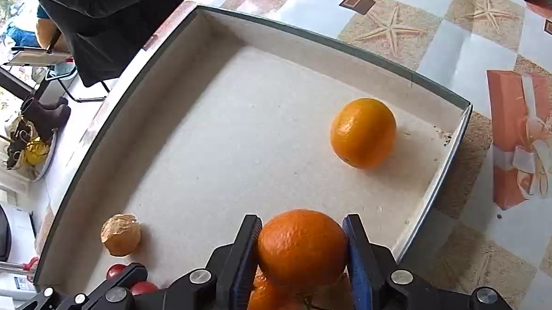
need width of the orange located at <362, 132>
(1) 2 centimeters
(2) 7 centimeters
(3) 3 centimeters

3

